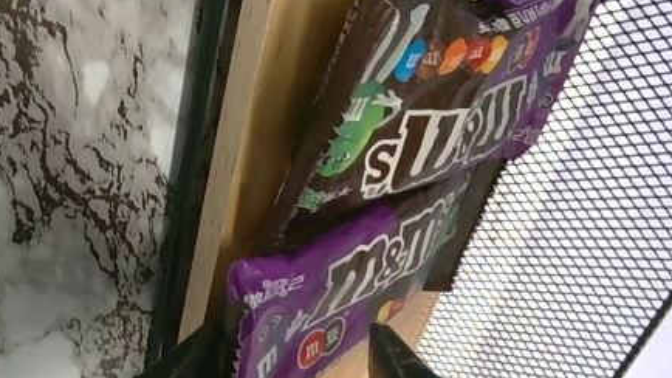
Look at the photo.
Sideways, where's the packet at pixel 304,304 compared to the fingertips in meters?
0.003 m right

